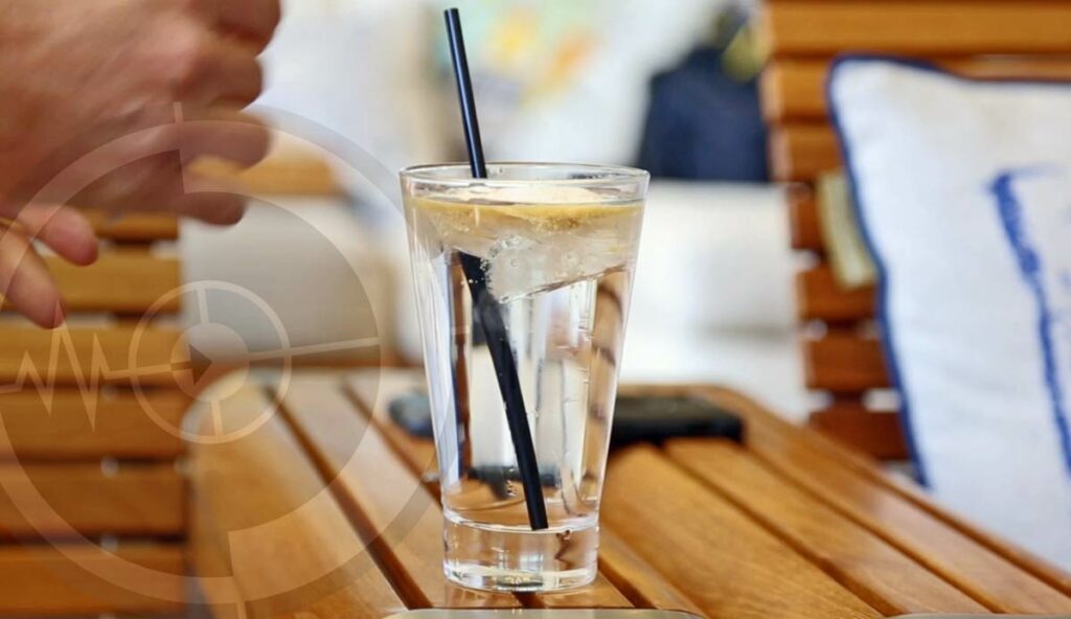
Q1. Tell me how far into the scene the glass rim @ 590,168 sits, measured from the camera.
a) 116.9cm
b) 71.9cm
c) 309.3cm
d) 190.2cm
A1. b

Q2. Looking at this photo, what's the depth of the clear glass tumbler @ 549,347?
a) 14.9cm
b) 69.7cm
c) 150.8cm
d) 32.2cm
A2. b

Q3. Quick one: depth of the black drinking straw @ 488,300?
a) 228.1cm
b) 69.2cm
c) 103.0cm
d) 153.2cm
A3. b

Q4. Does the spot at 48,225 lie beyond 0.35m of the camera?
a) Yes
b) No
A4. a

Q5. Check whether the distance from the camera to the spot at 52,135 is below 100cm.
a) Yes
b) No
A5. a

